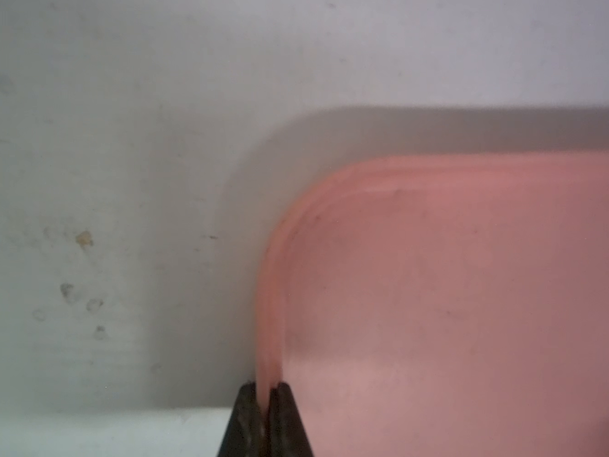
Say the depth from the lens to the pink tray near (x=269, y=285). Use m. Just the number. 0.087
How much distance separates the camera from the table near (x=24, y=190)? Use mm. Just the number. 67
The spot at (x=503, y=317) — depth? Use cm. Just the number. 10.3
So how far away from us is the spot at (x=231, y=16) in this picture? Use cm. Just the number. 6.8
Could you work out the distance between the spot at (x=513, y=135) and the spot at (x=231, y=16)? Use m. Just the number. 0.077
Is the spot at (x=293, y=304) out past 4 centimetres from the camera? yes
